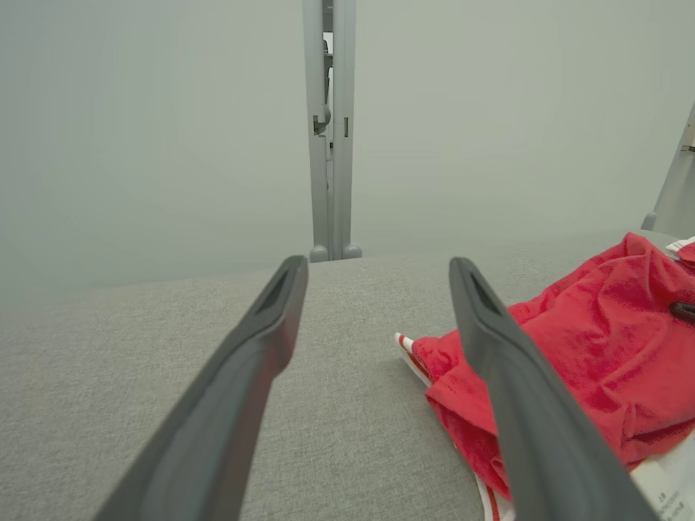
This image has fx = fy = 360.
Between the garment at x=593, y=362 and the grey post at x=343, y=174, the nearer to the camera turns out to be the garment.
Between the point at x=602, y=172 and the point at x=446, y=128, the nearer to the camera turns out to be the point at x=446, y=128.
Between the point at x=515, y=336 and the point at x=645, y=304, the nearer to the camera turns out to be the point at x=515, y=336.
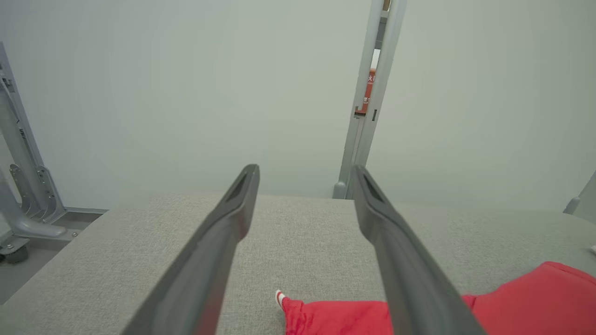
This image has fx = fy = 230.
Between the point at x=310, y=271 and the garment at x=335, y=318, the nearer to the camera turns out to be the garment at x=335, y=318.
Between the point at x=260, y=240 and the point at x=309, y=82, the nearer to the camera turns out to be the point at x=260, y=240.
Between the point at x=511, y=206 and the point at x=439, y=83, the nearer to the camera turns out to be the point at x=439, y=83.
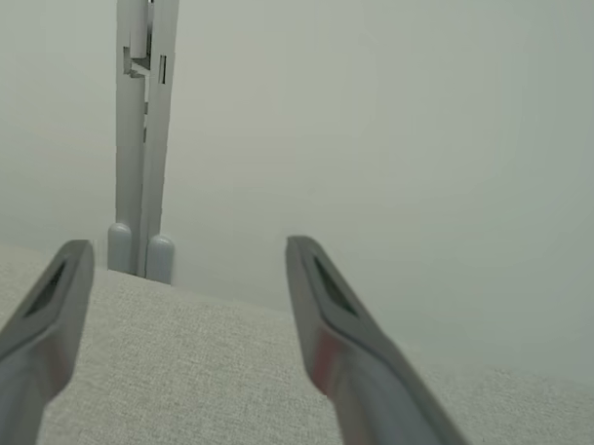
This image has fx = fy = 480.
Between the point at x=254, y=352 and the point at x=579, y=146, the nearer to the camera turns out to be the point at x=254, y=352.
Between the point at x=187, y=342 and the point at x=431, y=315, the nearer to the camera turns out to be the point at x=187, y=342.
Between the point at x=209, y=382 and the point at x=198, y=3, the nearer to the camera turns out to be the point at x=209, y=382.
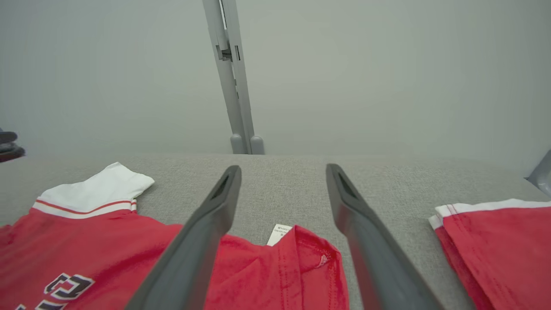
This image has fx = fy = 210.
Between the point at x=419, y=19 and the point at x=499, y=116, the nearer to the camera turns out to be the point at x=419, y=19.
